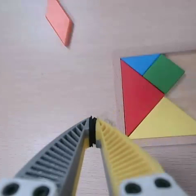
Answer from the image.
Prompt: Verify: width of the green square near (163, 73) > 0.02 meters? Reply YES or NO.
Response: YES

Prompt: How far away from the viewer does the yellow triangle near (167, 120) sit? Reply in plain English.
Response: It's about 0.225 meters away.

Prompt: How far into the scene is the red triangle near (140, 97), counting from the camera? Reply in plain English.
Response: Around 0.230 meters.

